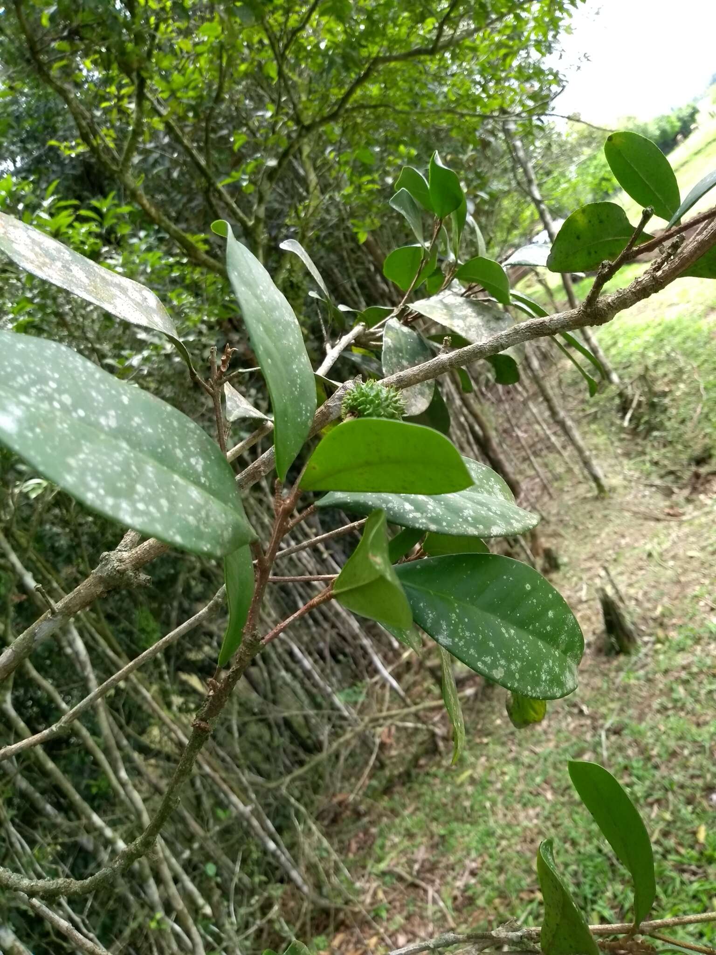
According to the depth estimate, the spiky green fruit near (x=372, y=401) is 24.4 cm from the camera.
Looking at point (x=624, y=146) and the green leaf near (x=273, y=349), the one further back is point (x=624, y=146).
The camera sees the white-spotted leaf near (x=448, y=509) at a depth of 22.9 cm.
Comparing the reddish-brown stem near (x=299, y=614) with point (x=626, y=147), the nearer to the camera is the reddish-brown stem near (x=299, y=614).
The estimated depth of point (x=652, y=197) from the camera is 27.7 cm.
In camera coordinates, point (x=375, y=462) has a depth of 18.7 cm.
